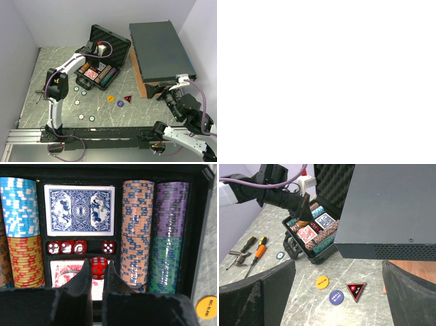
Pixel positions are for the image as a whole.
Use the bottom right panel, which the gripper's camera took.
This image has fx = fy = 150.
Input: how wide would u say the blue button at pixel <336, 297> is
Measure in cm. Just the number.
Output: 4.9
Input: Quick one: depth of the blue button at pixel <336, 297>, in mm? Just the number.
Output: 475
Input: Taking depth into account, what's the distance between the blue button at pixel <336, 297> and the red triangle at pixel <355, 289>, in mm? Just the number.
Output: 68
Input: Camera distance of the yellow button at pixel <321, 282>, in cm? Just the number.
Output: 51.9
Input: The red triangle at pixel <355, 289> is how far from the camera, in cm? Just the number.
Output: 47.1
